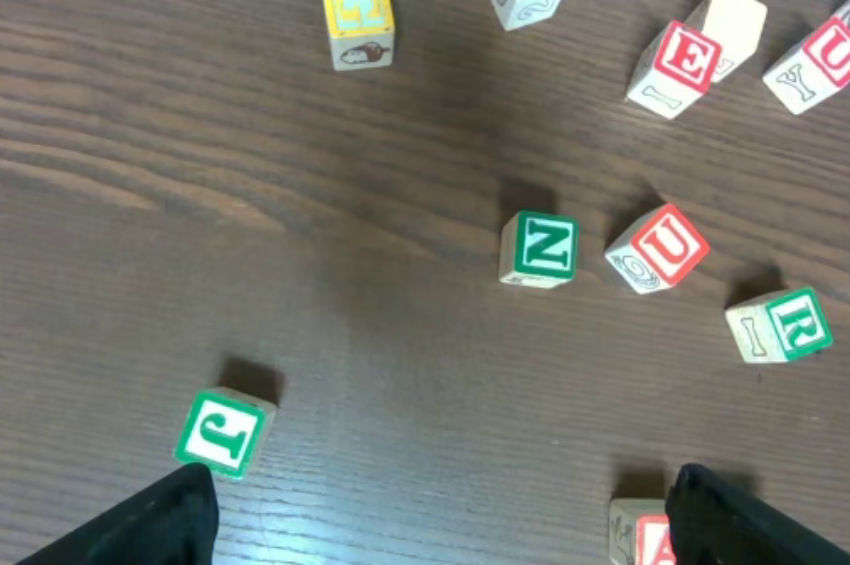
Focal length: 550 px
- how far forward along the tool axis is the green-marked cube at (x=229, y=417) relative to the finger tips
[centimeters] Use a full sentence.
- Only counting the approach direction, the green-marked cube at (x=229, y=417) is forward of the fingertip plane by 11.1 centimeters.
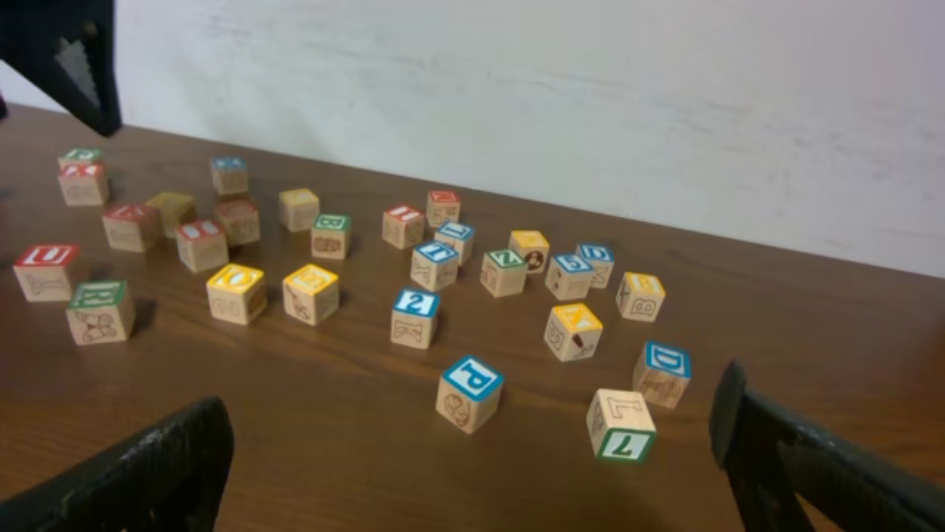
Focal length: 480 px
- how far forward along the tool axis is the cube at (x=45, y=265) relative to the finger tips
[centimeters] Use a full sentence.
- Only counting the approach direction, the cube at (x=45, y=265) is forward of the fingertip plane by 22.8 centimeters.
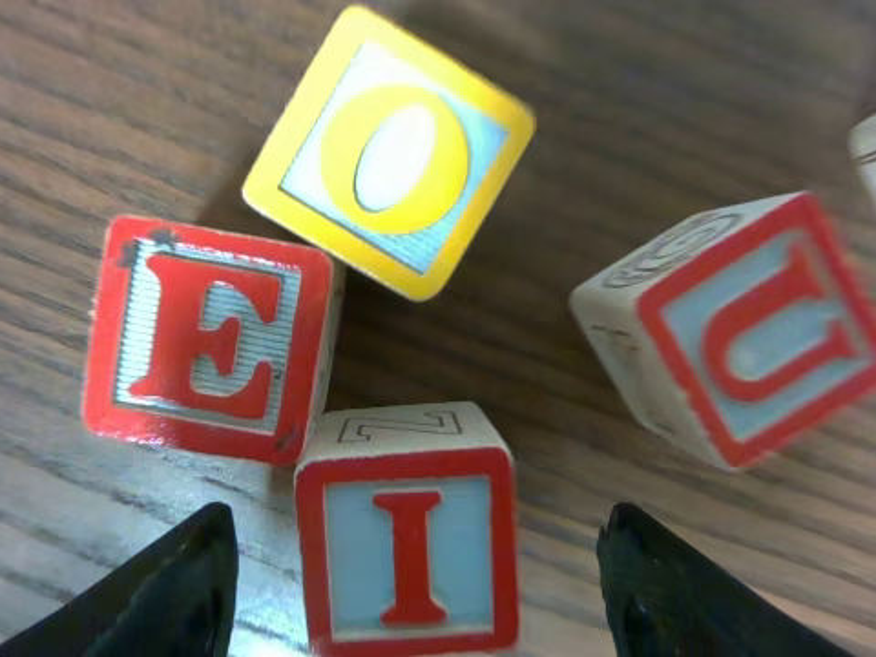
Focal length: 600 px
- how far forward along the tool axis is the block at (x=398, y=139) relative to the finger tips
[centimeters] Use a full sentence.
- Only counting the approach direction, the block at (x=398, y=139) is forward of the fingertip plane by 0.9 centimeters.
